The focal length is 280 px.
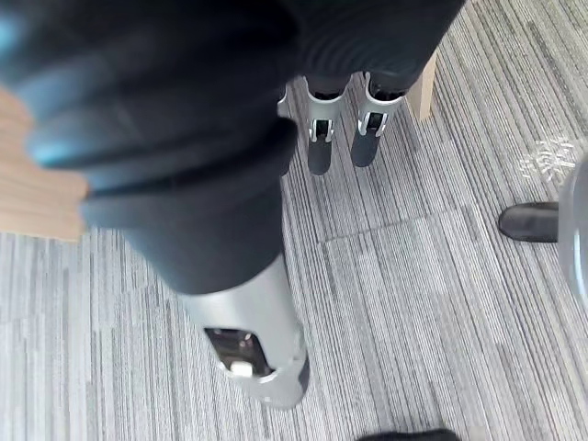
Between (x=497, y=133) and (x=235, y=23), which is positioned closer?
(x=235, y=23)

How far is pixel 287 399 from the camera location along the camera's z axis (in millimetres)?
81

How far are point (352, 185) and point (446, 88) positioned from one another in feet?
0.860

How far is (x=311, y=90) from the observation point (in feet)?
0.380

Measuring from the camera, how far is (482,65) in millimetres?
539

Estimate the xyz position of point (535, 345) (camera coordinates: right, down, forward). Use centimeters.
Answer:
(40.1, 18.4, 44.2)

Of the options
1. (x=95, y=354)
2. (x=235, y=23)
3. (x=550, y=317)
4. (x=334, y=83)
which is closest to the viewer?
(x=235, y=23)

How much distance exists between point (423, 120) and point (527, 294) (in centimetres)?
36.6

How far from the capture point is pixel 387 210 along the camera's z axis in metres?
0.563

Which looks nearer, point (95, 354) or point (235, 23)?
point (235, 23)

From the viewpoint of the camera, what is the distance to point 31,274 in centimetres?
106.9

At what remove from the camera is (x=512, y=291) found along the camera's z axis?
465 millimetres

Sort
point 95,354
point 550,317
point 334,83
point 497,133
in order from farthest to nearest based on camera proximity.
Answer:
point 95,354 > point 497,133 > point 550,317 > point 334,83

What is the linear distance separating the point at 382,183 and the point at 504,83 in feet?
0.928

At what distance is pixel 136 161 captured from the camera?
0.044 m

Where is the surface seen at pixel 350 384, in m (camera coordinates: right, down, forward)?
(0.125, 0.294, 0.536)

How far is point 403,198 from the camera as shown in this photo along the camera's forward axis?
1.819ft

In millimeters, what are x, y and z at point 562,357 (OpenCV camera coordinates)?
(433, 198, 425)

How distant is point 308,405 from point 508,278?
17.18 inches

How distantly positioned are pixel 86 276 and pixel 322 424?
2.788 feet

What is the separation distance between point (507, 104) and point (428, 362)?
0.493m

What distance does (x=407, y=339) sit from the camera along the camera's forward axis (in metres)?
0.512

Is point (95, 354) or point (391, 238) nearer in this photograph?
point (391, 238)
